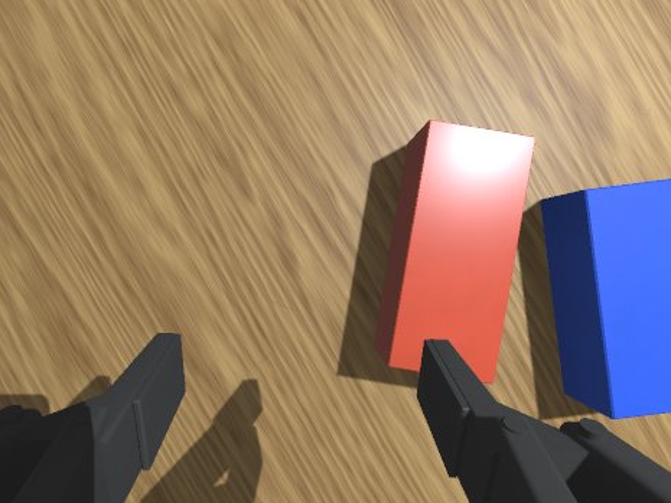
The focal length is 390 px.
> What is the remaining forward travel for the fingers to reach the block at pixel (453, 244) in centimeters? Round it. Don't use digits.
Eight centimetres.
> What is the remaining forward travel for the fingers to reach the box at pixel (614, 296) in centimeters? Round it. Don't use digits.
Eight centimetres.
> What is the remaining forward travel for the fingers to reach pixel (437, 333) in centimeters? Round it. Don't use digits.
Seven centimetres.
> What is the remaining forward travel for the fingers to reach pixel (476, 162) in centimeters? Round it. Don't use digits.
Ten centimetres.
> What is the remaining forward travel for the fingers to reach pixel (142, 211) in centimeters? Round it. Don't use digits.
Thirteen centimetres.
> Please say if the box at pixel (614, 296) is on the left or right of the tool.
Right.
